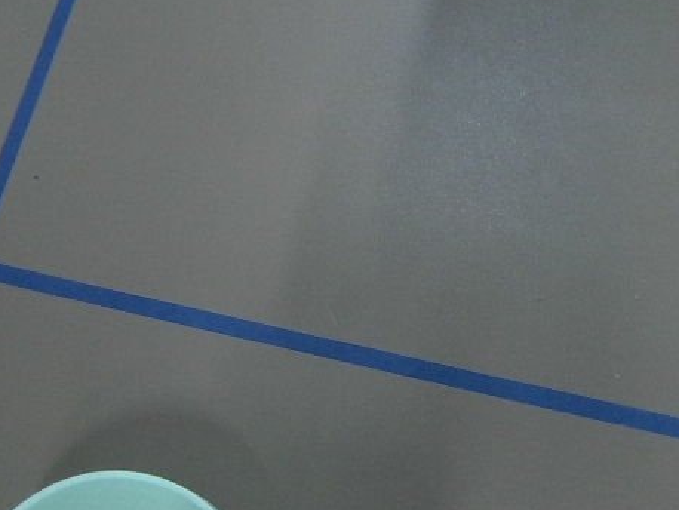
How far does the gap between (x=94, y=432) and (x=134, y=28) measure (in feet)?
0.76

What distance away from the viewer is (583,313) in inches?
13.73

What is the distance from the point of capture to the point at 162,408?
1.174 ft

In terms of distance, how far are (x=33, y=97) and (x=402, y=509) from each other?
1.014ft

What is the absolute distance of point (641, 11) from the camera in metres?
0.38

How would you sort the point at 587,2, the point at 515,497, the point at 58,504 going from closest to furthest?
the point at 58,504 → the point at 515,497 → the point at 587,2

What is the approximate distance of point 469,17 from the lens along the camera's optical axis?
0.39 meters

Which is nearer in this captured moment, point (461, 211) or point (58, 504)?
point (58, 504)

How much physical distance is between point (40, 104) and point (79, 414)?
179 mm

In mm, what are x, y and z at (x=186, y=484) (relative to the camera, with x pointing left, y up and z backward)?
(78, -116, -348)

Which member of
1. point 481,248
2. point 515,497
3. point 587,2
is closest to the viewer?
point 515,497

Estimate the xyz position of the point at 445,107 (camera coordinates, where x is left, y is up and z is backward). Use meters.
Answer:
(-0.059, 0.082, -0.382)

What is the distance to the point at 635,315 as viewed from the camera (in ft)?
1.14

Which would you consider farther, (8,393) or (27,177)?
(27,177)

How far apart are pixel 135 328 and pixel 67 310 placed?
0.129 ft

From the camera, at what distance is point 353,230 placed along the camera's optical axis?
371 mm

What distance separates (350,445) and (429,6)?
250 millimetres

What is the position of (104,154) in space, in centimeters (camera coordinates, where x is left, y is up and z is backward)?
(13.2, 5.6, -39.4)

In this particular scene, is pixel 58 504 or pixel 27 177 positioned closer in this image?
pixel 58 504

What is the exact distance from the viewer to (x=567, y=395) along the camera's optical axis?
340mm

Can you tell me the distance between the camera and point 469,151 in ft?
1.23

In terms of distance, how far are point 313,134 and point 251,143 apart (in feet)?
0.12

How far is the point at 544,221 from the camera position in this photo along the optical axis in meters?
0.36
